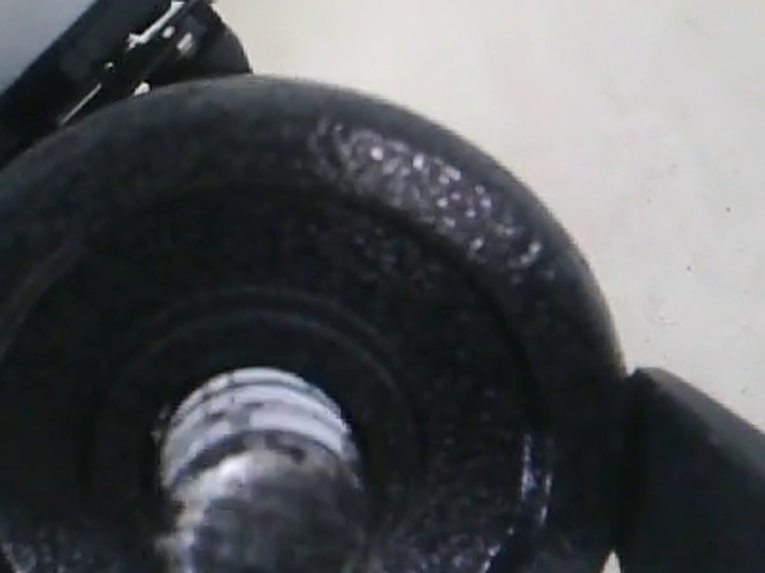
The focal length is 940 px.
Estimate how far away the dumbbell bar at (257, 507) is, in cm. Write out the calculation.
Real size ≈ 1.8 cm
Opposite edges: (163, 505), (370, 511)
Size in the image = √((370 − 163)² + (511 − 505)²) = 207 px
Depth = focal length × real size / size in the image = 940 × 1.8 / 207 = 8.2 cm
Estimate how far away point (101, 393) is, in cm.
9.4
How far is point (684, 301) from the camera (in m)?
0.411
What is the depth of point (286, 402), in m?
0.089
